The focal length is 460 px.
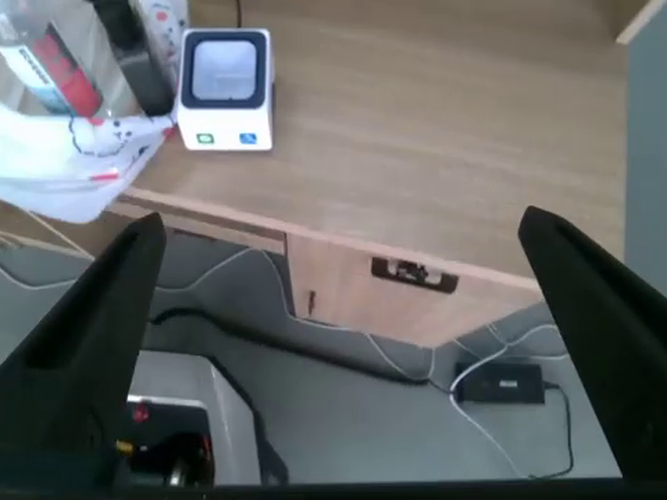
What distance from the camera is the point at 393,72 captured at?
55.5 cm

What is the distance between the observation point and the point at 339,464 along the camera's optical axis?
1075 millimetres

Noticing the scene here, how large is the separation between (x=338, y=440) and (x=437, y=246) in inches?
30.32

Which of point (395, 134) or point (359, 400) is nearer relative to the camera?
point (395, 134)

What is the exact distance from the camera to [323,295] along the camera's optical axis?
0.743 m

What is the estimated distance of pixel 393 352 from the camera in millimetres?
1167

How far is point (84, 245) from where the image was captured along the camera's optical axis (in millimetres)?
1005

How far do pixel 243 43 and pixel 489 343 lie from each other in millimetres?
986

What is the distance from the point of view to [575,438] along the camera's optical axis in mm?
1142

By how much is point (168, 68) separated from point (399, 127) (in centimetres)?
26.2

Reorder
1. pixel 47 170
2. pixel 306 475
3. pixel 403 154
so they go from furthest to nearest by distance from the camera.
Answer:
pixel 306 475 > pixel 403 154 > pixel 47 170

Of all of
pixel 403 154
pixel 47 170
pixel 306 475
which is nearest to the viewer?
pixel 47 170

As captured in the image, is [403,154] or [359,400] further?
[359,400]

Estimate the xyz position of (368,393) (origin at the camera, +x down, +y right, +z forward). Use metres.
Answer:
(0.355, 0.086, 1.131)

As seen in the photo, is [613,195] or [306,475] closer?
[613,195]

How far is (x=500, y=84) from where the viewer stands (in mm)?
556

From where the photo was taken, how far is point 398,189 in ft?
1.647

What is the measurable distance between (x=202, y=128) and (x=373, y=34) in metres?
0.258

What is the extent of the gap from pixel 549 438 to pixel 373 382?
44.4 centimetres

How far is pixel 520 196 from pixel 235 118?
0.318 meters

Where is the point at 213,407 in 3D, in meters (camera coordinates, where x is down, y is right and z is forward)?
(0.314, -0.240, 0.892)

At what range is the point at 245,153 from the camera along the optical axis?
1.656 ft

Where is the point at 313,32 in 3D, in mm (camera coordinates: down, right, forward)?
(-272, -26, 565)
